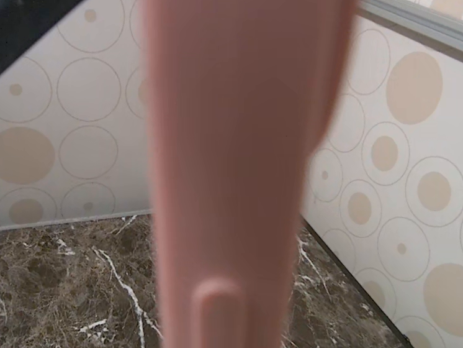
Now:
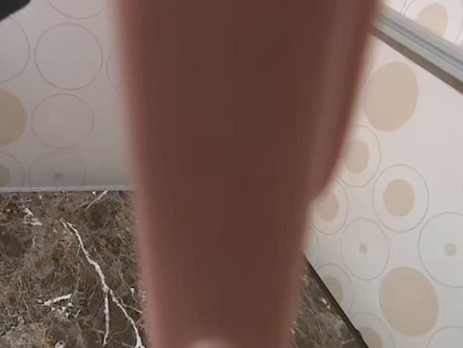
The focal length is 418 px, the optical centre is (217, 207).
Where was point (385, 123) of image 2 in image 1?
[411, 117]
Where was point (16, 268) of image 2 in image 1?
[52, 297]
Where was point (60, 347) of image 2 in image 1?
out of view
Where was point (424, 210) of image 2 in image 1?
out of view
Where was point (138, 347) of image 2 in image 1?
out of view
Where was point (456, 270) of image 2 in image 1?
out of view
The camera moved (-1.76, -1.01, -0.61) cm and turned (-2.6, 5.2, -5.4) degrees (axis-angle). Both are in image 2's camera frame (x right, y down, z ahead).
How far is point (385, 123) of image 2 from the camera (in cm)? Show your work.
Same point in image 1: (411, 117)
Lens distortion: small, but non-square pixels can throw off triangulation
Estimated depth ≈ 70.9 cm
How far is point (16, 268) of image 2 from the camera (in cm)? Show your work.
Same point in image 1: (52, 297)
Lens distortion: small, but non-square pixels can throw off triangulation
Estimated depth ≈ 59.8 cm
